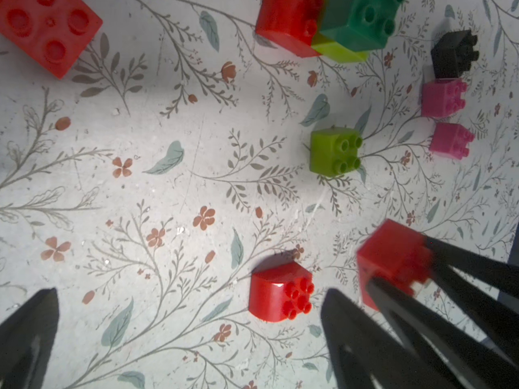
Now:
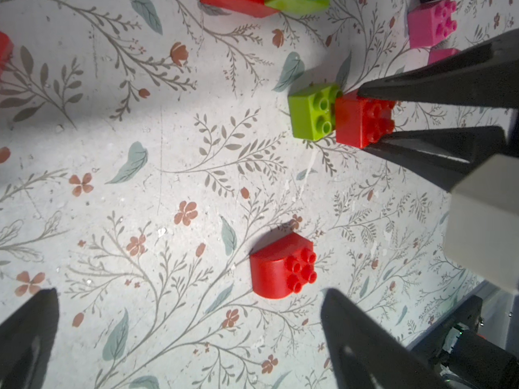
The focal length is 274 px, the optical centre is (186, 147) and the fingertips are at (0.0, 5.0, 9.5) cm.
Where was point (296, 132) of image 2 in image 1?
[313, 167]
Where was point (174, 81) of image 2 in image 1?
[219, 95]
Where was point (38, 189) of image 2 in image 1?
[85, 162]
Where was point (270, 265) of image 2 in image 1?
[270, 286]
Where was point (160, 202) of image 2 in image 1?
[185, 201]
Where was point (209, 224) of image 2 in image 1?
[222, 234]
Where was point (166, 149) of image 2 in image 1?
[200, 154]
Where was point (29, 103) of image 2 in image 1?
[97, 83]
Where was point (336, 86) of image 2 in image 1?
[356, 133]
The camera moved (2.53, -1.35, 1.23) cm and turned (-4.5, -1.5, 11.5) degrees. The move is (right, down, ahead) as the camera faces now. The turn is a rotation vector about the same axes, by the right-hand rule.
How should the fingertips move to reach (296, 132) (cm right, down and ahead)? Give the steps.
In image 1: (313, 167)
Lens distortion: small
With the camera's turn undone = (313, 167) rotated by (4.5, 1.5, -11.5) degrees = (321, 119)
Disparity in x = 321 − 296 = 25 px
Pixels from centre = 321 − 186 = 135 px
Depth = (focal length × move right − pixels from centre × move ahead) / disparity = (274 × 2.53 − 135 × 1.23) / 25 = (693.22 − 166.05) / 25 = 527.17 / 25 = 21.1 cm
Right of the camera = (x − centre x) × depth / focal length = (296 − 186) × 21.1 / 274 = 8.5 cm
Down from the camera = (y − centre y) × depth / focal length = (132 − 147) × 21.1 / 274 = -1.2 cm
Offset = (right, down, depth) − fingertips = (8.5, -1.2, 21.1) − (0.0, 5.0, 9.5) = (8.5, -6.2, 11.6) cm
Between the fingers? no
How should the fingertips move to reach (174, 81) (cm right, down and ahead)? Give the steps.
In image 1: (219, 95)
Lens distortion: small
With the camera's turn undone = (219, 95) rotated by (4.5, 1.5, -11.5) degrees = (213, 66)
Disparity in x = 213 − 174 = 39 px
Pixels from centre = 213 − 186 = 27 px
Depth = (focal length × move right − pixels from centre × move ahead) / disparity = (274 × 2.53 − 27 × 1.23) / 39 = (693.22 − 33.21) / 39 = 660.01 / 39 = 16.9 cm
Right of the camera ≈ -0.7 cm
Down from the camera ≈ -3.8 cm
Offset = (right, down, depth) − fingertips = (-0.7, -3.8, 16.9) − (0.0, 5.0, 9.5) = (-0.7, -8.8, 7.4) cm
Between the fingers? no
